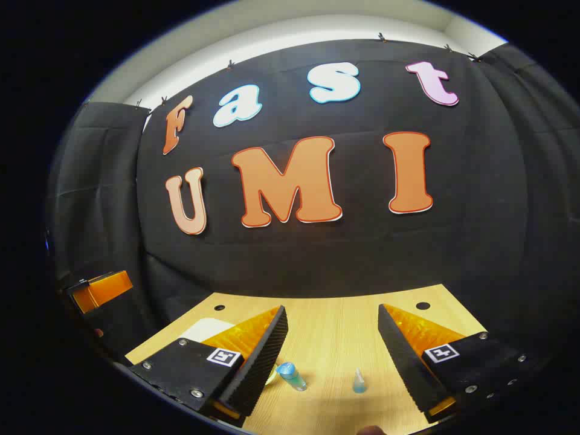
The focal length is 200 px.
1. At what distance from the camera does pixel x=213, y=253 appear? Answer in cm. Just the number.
78
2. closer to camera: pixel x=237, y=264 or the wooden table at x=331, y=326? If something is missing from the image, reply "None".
wooden table at x=331, y=326
